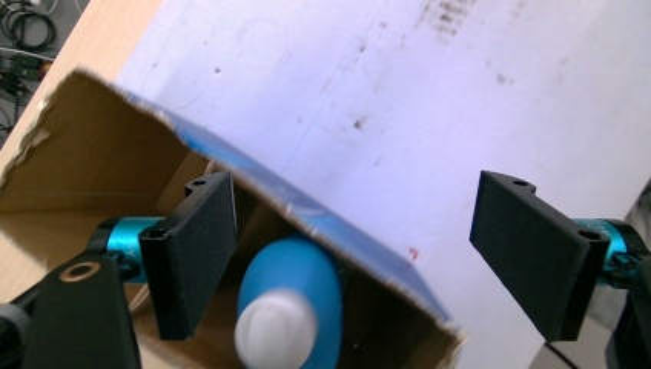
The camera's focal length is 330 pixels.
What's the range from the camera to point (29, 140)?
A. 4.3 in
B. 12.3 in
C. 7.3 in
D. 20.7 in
C
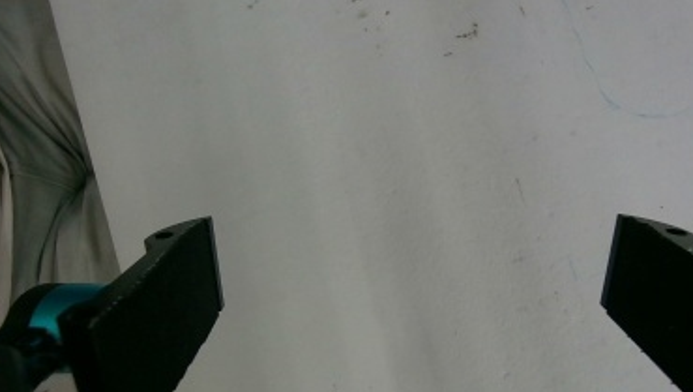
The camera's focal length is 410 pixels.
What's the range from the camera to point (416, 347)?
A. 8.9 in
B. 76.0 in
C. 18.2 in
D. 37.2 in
A
